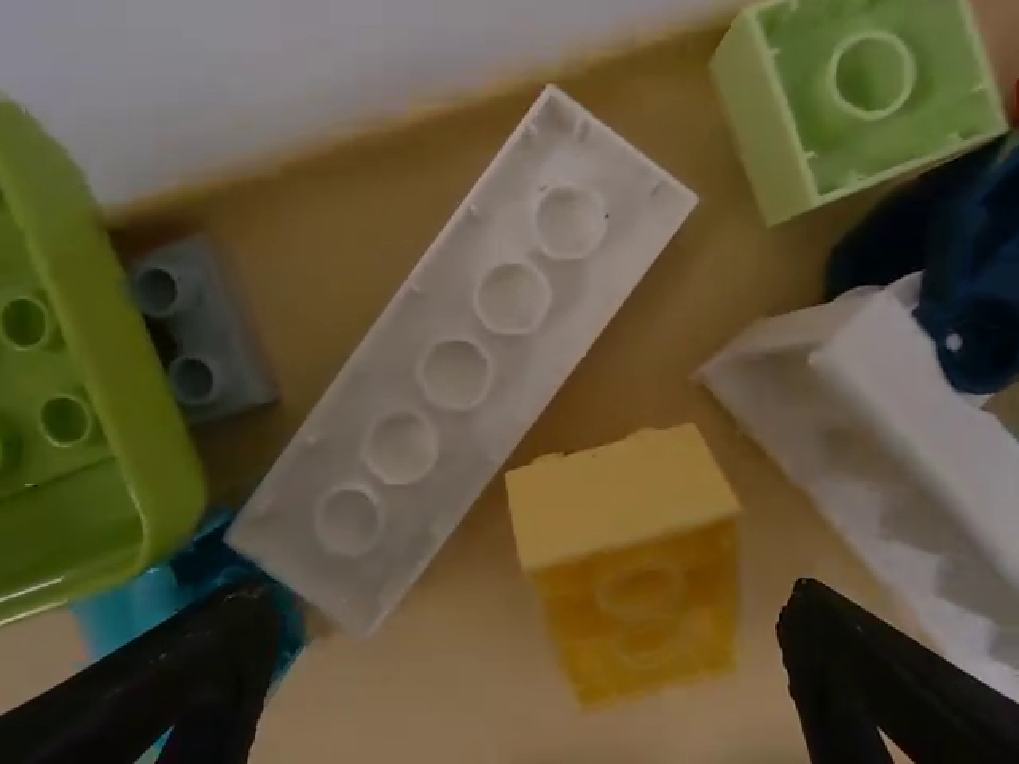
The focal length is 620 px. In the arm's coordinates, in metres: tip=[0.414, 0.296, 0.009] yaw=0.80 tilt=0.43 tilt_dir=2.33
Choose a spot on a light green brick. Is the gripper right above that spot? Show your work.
Light green brick: at (868, 96)
Where the gripper would land: (526, 611)
Error right in the picture ≈ 0.054 m
Error up in the picture ≈ 0.081 m
Picture right, in the arm's axes = (cos(yaw), sin(yaw)) = (cos(0.80), sin(0.80)) = (0.697, 0.717)
Picture up, in the arm's axes = (-sin(yaw), cos(yaw)) = (-0.717, 0.697)
Move = error right × picture right + error up × picture up = 0.054 × (0.697, 0.717) + 0.081 × (-0.717, 0.697) = (-0.020, 0.095) m
New position = tip + move = (0.414, 0.296) + (-0.020, 0.095) = (0.394, 0.391) m
Distance to move = √((-0.020)² + 0.095²) = 0.097 m
Lined up (within 0.02 m)? 0.097 ≥ 0.02, so no
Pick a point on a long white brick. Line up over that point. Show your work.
Long white brick: at (454, 366)
Where the gripper would land: (526, 611)
Error right in the picture ≈ -0.011 m
Error up in the picture ≈ 0.038 m
Picture right, in the arm's axes = (cos(yaw), sin(yaw)) = (cos(0.80), sin(0.80)) = (0.697, 0.717)
Picture up, in the arm's axes = (-sin(yaw), cos(yaw)) = (-0.717, 0.697)
Move = error right × picture right + error up × picture up = -0.011 × (0.697, 0.717) + 0.038 × (-0.717, 0.697) = (-0.035, 0.019) m
New position = tip + move = (0.414, 0.296) + (-0.035, 0.019) = (0.379, 0.315) m
Distance to move = √((-0.035)² + 0.019²) = 0.040 m
Lined up before the move (within 0.02 m)? 0.040 ≥ 0.02, so no
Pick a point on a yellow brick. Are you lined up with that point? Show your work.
Yellow brick: at (645, 597)
Where the gripper would land: (526, 611)
Error right in the picture ≈ 0.018 m
Error up in the picture ≈ 0.001 m
Picture right, in the arm's axes = (cos(yaw), sin(yaw)) = (cos(0.80), sin(0.80)) = (0.697, 0.717)
Picture up, in the arm's axes = (-sin(yaw), cos(yaw)) = (-0.717, 0.697)
Move = error right × picture right + error up × picture up = 0.018 × (0.697, 0.717) + 0.001 × (-0.717, 0.697) = (0.012, 0.014) m
New position = tip + move = (0.414, 0.296) + (0.012, 0.014) = (0.426, 0.310) m
Distance to move = √(0.012² + 0.014²) = 0.018 m
Lined up (within 0.02 m)? 0.018 < 0.02, so yes
